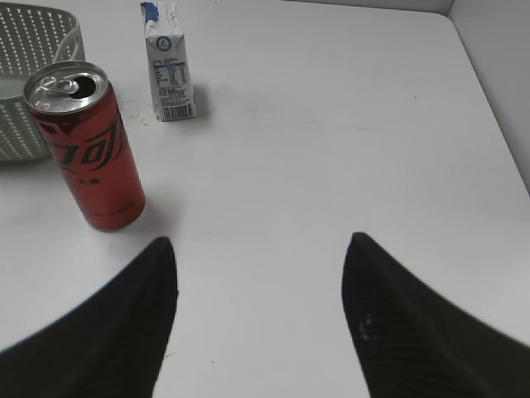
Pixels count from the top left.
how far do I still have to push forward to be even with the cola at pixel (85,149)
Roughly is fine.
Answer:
0.17m forward.
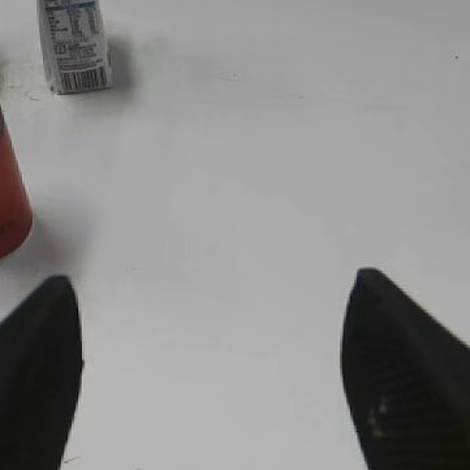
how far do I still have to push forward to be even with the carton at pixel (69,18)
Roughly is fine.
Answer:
0.32m forward.
